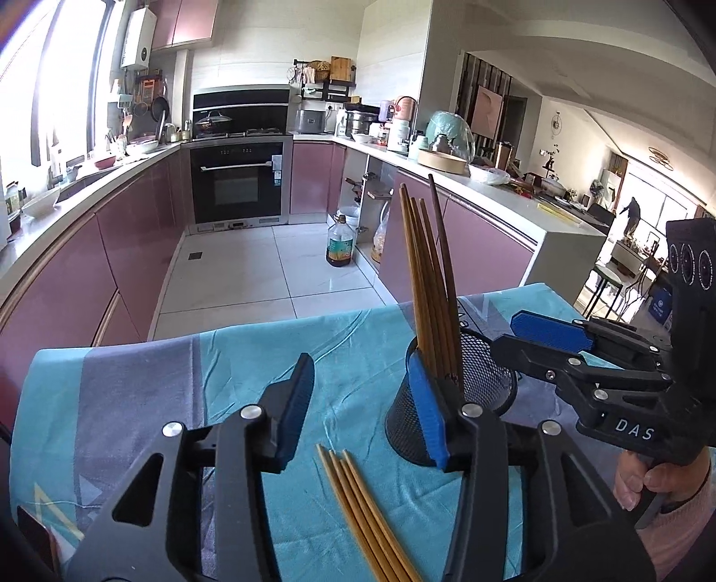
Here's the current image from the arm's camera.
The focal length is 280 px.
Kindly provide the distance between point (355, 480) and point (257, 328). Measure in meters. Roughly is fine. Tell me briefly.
The Euclidean distance from point (355, 480) to point (257, 328) measures 0.20 m.

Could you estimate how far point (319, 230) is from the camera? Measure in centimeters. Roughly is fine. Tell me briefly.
Looking through the camera, point (319, 230) is about 230 cm away.

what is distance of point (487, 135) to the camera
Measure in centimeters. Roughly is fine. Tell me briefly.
The distance from the camera to point (487, 135) is 307 cm.

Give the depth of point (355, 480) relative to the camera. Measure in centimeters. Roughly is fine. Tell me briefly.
From the viewpoint of this photo, point (355, 480) is 19 cm away.

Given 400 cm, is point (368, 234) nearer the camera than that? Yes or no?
Yes.

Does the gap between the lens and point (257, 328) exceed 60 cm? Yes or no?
No.

